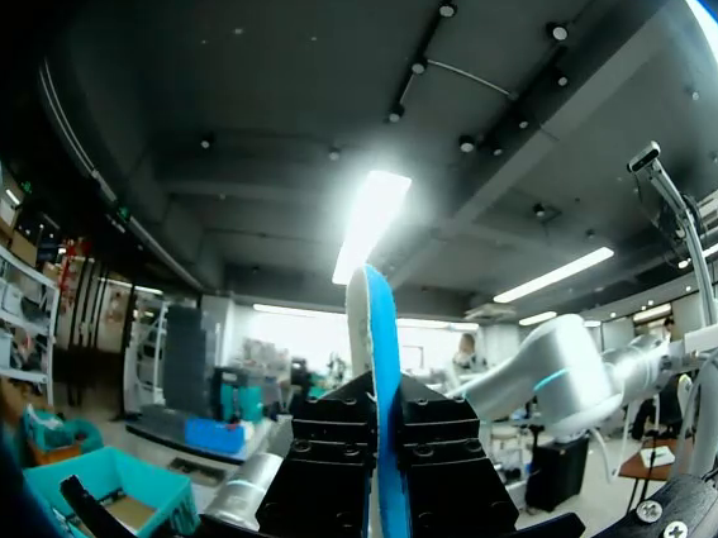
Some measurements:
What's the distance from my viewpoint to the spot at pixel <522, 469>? 134.6 cm
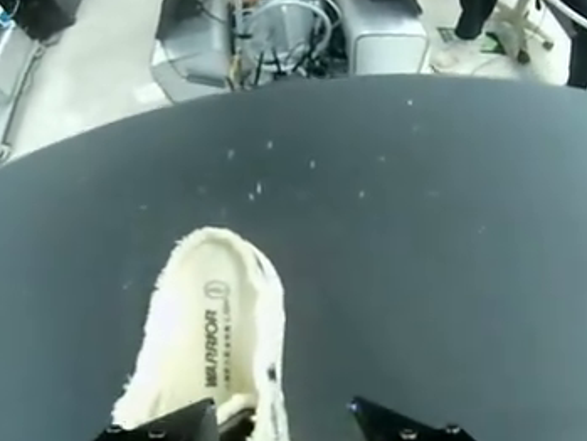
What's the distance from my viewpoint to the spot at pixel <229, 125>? 29.0 cm
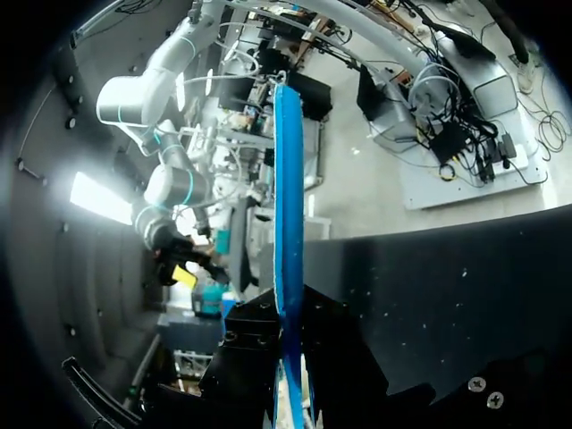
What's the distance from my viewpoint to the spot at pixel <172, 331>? 132.1 cm
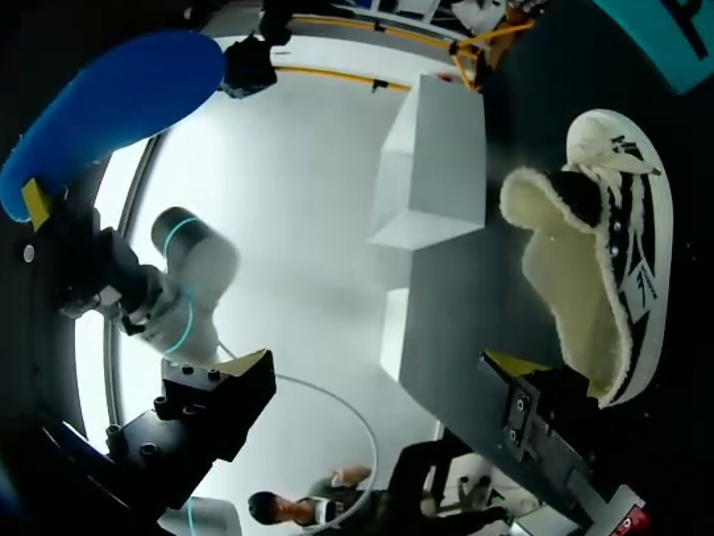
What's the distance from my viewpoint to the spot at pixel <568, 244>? 17.8 cm
